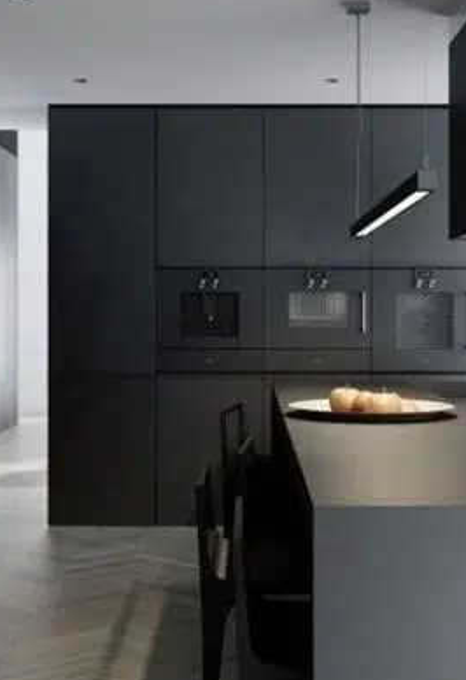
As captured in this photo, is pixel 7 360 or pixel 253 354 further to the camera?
pixel 7 360

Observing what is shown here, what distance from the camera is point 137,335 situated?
286 inches

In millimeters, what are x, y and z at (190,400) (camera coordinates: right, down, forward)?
(-252, 356, 7252)

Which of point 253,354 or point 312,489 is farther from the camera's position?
point 253,354

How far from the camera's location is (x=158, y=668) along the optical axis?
4.31 m

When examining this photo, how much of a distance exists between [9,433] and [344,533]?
10287mm

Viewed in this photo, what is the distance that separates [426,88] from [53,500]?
10.5 feet

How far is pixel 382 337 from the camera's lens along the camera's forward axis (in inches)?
287

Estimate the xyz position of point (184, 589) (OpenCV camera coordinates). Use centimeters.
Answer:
(-22, 113, 558)

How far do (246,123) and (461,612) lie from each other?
213 inches

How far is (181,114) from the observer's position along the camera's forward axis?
726 centimetres

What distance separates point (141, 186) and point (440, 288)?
1.87m

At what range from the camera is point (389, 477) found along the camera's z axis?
2.51m

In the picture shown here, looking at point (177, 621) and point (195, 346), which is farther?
point (195, 346)

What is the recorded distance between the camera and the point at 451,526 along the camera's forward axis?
216cm

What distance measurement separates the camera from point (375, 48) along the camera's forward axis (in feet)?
19.0

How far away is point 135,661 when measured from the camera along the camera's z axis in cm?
439

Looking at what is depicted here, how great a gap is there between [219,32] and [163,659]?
276 cm

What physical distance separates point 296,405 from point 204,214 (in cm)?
292

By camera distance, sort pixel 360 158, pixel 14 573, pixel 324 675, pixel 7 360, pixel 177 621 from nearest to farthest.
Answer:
1. pixel 324 675
2. pixel 177 621
3. pixel 14 573
4. pixel 360 158
5. pixel 7 360

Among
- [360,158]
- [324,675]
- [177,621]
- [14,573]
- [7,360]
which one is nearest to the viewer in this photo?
[324,675]

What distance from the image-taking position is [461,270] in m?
7.30

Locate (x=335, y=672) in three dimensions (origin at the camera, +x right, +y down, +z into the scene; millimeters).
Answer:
(180, 582, 2153)
